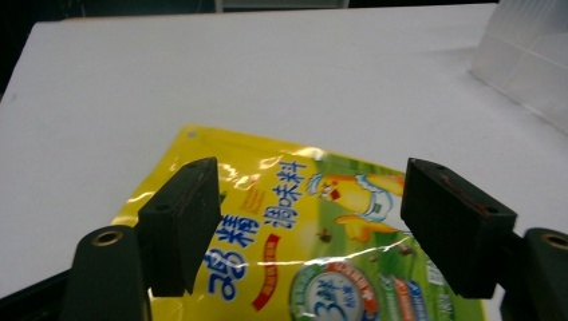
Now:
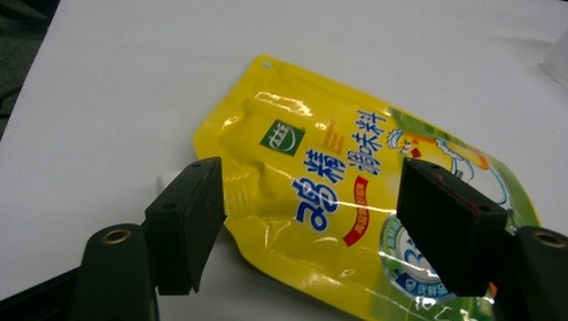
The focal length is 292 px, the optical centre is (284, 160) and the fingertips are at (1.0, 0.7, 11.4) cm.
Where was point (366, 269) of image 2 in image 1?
out of view
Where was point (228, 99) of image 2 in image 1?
[151, 178]
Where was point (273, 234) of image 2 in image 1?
[185, 312]
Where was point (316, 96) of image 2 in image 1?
[239, 156]
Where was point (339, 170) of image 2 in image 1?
[251, 232]
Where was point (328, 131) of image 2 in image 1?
[250, 190]
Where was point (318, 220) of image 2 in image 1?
[227, 290]
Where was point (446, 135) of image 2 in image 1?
[371, 166]
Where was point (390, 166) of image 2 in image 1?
[308, 214]
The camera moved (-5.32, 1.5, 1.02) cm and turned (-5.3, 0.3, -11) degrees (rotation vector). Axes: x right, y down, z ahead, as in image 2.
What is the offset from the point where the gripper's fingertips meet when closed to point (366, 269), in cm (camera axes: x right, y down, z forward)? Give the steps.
In image 1: out of view, so can't triangulate
Estimated depth ≈ 12.7 cm
Right of the camera = (x - centre x) · depth / focal length = (366 - 284) · 12.7 / 292 = 3.6 cm
Down from the camera = (y - centre y) · depth / focal length = (269 - 160) · 12.7 / 292 = 4.7 cm
Offset = (right, down, depth) - fingertips = (3.6, 4.7, 12.7) - (1.0, 0.7, 11.4) = (2.6, 4.0, 1.3) cm
If I closed now, would that point be between the fingertips? no
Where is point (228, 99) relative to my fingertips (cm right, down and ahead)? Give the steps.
In image 1: (151, 178)
Lens distortion: small
Without the rotation = (151, 178) rotated by (5.3, -0.3, 11) degrees = (150, 125)
Parallax in x = 150 - 228 = -78 px
Pixels from centre = 150 - 284 = -134 px
Depth = (focal length · move right - pixels from centre · move ahead) / parallax = (292 · (-5.32) - (-134) · 1.02) / (-78) = (-1553.44 - (-136.68)) / (-78) = -1416.76 / (-78) = 18.2 cm
Right of the camera = (x - centre x) · depth / focal length = (228 - 284) · 18.2 / 292 = -3.5 cm
Down from the camera = (y - centre y) · depth / focal length = (99 - 160) · 18.2 / 292 = -3.8 cm
Offset = (right, down, depth) - fingertips = (-3.5, -3.8, 18.2) - (1.0, 0.7, 11.4) = (-4.5, -4.5, 6.8) cm
If I closed now, would that point be between the fingertips? no
